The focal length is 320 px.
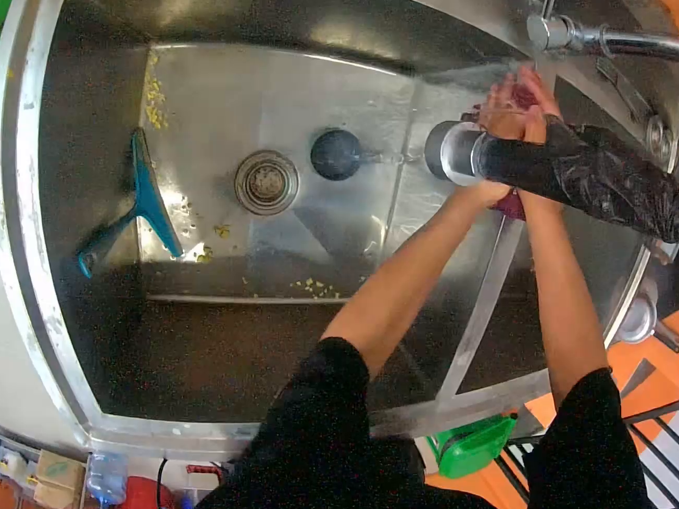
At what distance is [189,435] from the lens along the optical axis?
361mm

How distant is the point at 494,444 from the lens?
1.279m

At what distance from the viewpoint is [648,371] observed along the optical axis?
2.409ft

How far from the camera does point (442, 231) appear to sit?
1.011 feet

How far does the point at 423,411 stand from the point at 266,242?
41.5cm

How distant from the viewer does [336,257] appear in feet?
2.163

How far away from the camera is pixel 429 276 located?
0.307m

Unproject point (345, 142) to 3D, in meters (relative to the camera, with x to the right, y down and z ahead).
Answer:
(0.008, -0.197, 0.540)

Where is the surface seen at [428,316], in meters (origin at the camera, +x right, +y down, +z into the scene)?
(0.118, 0.083, 0.409)

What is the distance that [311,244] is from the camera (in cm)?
63.5

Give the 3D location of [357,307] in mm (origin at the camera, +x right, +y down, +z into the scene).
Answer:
(17, 49, 296)

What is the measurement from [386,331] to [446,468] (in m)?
1.452

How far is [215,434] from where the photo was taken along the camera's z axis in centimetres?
37.2

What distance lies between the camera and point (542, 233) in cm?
29.8
